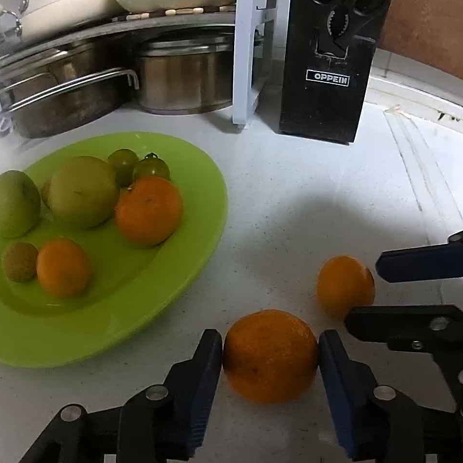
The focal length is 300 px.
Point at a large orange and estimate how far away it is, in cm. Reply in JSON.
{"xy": [272, 353], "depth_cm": 10.9}
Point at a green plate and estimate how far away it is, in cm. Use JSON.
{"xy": [24, 327], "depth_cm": 12.0}
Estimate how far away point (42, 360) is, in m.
0.11
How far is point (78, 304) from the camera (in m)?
0.14
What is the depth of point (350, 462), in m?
0.11
